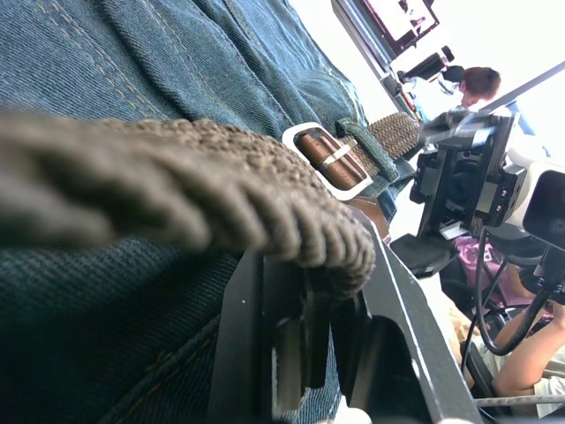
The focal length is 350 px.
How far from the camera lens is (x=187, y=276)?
0.291 feet

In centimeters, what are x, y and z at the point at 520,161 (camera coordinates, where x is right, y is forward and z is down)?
(14.0, 19.9, -2.9)

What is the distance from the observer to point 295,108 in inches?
7.60

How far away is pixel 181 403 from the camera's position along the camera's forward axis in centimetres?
7.6

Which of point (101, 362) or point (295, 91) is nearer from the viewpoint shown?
point (101, 362)

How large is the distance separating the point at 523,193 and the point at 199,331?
20.2 centimetres

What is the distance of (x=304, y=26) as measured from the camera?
1.234ft

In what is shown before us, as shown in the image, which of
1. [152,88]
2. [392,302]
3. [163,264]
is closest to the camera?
[392,302]

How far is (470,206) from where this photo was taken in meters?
0.213

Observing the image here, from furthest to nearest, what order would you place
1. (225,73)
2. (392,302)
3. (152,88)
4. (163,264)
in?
1. (225,73)
2. (152,88)
3. (163,264)
4. (392,302)

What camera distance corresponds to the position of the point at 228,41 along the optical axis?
0.578ft

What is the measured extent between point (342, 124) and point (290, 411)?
0.188 m

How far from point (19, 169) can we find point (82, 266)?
0.039 meters

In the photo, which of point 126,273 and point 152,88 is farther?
point 152,88

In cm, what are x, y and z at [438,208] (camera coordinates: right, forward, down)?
(10.2, 22.4, -0.1)

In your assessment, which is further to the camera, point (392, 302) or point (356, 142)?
point (356, 142)

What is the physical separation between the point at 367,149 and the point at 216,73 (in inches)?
4.10

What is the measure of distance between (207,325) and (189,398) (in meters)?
0.017

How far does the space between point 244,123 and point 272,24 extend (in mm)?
180

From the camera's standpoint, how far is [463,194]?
214mm

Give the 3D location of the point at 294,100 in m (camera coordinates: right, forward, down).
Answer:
(0.007, 0.194, -0.061)

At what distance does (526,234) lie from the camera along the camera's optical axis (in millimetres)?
208

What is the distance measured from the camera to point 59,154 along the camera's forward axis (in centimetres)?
3.9
